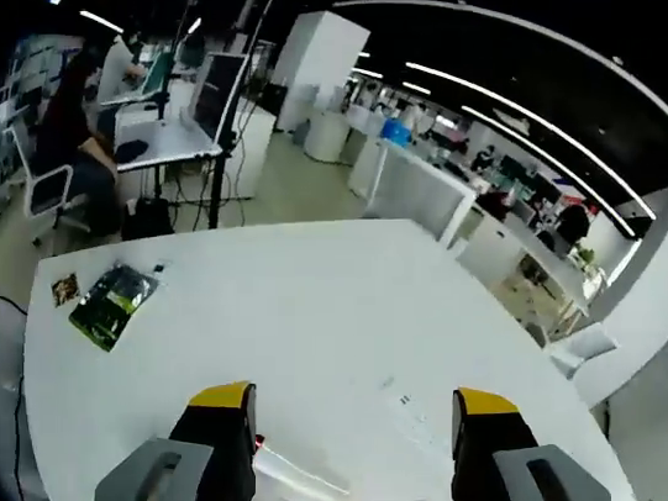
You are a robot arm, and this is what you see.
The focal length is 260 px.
> In this picture, how far from the camera is the spot at (482, 233)? [m] Roughly is fine. Leave out the unit.
1.8
> Depth estimate for the spot at (551, 252), please. [m] Roughly is fine. Leave out the unit.
2.3
> Next: the spot at (206, 210) or the spot at (440, 330), which is closer to the camera?
spot at (440, 330)
> checking depth order, the spot at (420, 323) or the spot at (487, 215) nearer the camera?
spot at (420, 323)
> How far is the spot at (315, 186) from where the picture was taken? [m] Roughly is fine. Leave out the unit.
2.8
